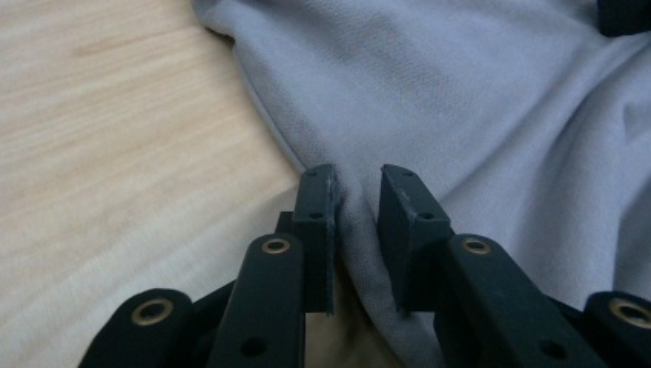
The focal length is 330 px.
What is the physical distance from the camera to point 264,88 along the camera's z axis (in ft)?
0.403

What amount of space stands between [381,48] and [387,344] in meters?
0.110

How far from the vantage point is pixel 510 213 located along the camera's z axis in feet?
0.331

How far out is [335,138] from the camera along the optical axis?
11.2cm

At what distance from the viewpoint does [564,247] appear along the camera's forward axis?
0.094 metres

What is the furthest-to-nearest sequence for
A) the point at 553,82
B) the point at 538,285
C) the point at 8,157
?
the point at 553,82
the point at 8,157
the point at 538,285

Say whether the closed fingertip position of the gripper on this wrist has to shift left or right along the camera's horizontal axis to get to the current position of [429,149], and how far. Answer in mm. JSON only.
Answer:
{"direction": "right", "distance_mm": 25}

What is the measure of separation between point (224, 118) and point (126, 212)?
49 mm

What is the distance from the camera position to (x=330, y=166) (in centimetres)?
9.8

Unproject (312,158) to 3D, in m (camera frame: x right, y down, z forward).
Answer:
(-0.004, -0.008, 0.105)

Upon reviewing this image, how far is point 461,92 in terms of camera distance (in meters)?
0.131

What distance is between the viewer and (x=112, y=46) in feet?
0.484

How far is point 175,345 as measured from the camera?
0.053 m

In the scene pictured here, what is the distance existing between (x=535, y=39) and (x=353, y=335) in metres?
0.165

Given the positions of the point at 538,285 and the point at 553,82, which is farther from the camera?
the point at 553,82

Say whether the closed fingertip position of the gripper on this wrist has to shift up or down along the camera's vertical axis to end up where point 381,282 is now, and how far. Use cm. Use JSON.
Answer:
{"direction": "down", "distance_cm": 1.9}

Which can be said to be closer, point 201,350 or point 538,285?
point 201,350

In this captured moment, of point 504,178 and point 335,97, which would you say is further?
point 335,97

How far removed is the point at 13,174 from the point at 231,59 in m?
0.090

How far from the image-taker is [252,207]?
0.114 m

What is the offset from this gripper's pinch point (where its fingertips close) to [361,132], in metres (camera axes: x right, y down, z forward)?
(0.003, -0.026, 0.003)

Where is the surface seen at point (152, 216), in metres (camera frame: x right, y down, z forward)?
(-0.057, 0.011, 0.110)

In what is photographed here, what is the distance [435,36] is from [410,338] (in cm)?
12.4

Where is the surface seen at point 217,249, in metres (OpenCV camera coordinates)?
(-0.035, 0.021, 0.106)

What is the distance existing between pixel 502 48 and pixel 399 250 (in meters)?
0.128

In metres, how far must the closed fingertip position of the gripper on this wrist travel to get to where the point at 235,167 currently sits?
0.045

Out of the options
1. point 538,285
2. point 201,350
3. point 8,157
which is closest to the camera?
point 201,350
